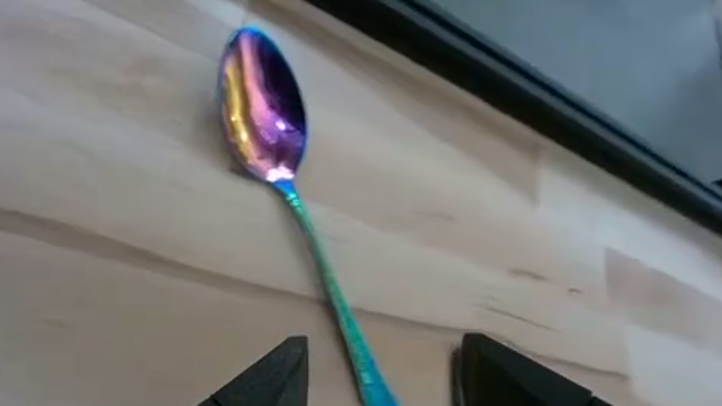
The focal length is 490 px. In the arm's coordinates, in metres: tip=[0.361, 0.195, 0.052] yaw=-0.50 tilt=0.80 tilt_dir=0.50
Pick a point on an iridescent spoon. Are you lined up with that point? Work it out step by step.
Iridescent spoon: at (263, 115)
Spot straight below the gripper: (274, 377)
Error right in the image ≈ -0.014 m
Error up in the image ≈ 0.090 m
Image right, in the arm's axes = (cos(yaw), sin(yaw)) = (cos(-0.50), sin(-0.50)) = (0.878, -0.479)
Image up, in the arm's axes = (-sin(yaw), cos(yaw)) = (0.479, 0.878)
Move = error right * image right + error up * image up = -0.014 * (0.878, -0.479) + 0.090 * (0.479, 0.878) = (0.031, 0.086) m
Target = tip + move = (0.361, 0.195) + (0.031, 0.086) = (0.392, 0.281) m
Length of the move = sqrt(0.031^2 + 0.086^2) = 0.091 m
Lined up (within 0.02 m)? 0.091 >= 0.02, so no
